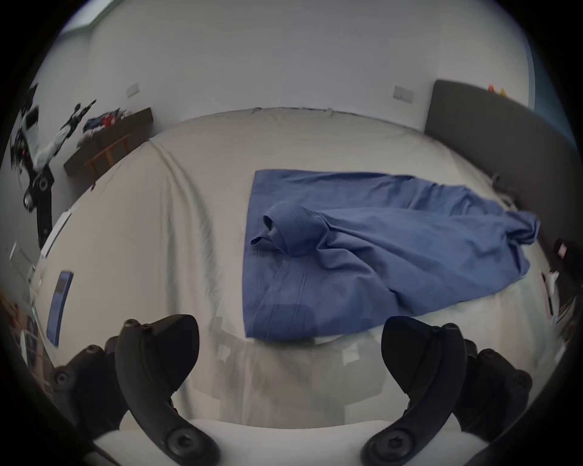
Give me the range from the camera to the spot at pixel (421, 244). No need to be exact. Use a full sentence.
Looking through the camera, the spot at pixel (421, 244) is about 0.17 metres away.
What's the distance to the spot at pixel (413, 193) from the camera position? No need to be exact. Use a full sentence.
The spot at pixel (413, 193) is at a depth of 0.26 metres.
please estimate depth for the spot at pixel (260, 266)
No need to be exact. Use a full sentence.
From where the picture was taken, the spot at pixel (260, 266) is about 0.17 metres away.
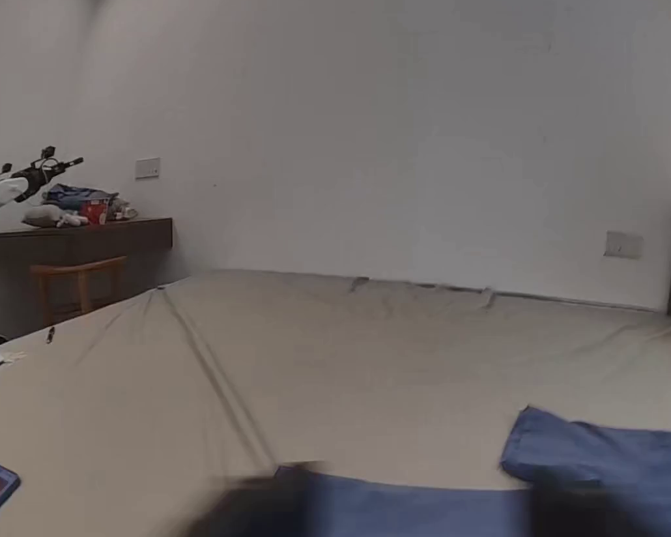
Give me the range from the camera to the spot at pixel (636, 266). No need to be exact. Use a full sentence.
Looking through the camera, the spot at pixel (636, 266) is about 1.16 metres away.
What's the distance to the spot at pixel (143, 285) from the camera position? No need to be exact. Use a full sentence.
The spot at pixel (143, 285) is at a depth of 1.82 metres.
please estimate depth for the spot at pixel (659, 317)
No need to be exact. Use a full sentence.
From where the picture was taken, the spot at pixel (659, 317) is about 1.01 metres away.
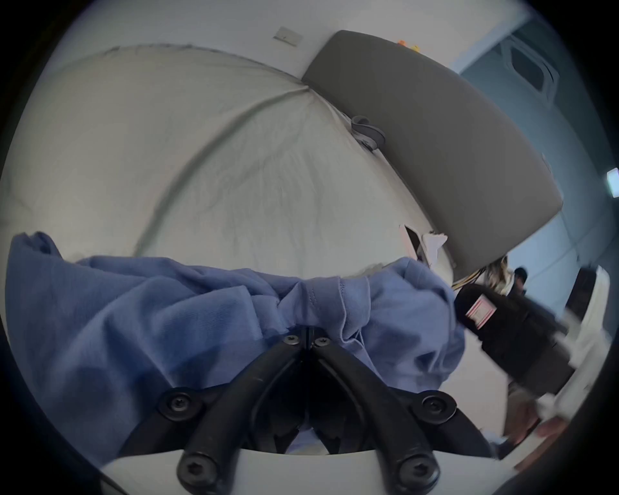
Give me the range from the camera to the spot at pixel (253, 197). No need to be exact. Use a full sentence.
Looking through the camera, the spot at pixel (253, 197) is about 0.16 metres away.
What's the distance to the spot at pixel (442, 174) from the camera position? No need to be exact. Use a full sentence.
The spot at pixel (442, 174) is at a depth of 0.48 metres.
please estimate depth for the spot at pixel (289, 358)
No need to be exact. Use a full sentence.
From where the picture was taken, the spot at pixel (289, 358) is about 0.07 metres away.
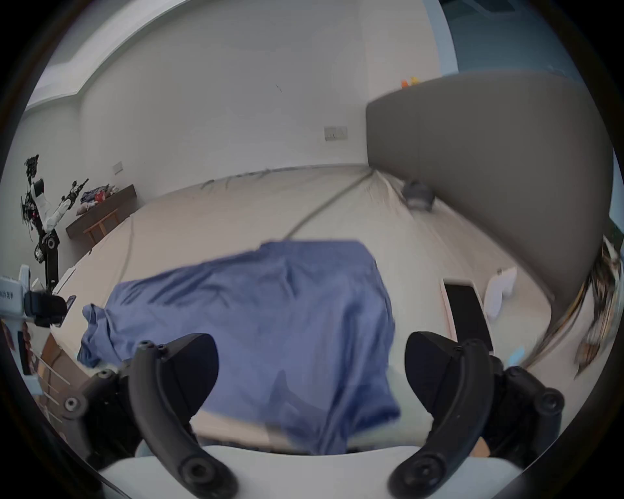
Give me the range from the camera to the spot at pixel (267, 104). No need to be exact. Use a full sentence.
Looking through the camera, the spot at pixel (267, 104) is about 1.07 metres away.
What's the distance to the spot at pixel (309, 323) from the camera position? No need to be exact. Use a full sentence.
The spot at pixel (309, 323) is at a depth of 0.22 metres.
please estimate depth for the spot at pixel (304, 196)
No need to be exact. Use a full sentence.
From where the picture was taken, the spot at pixel (304, 196) is about 0.73 metres away.
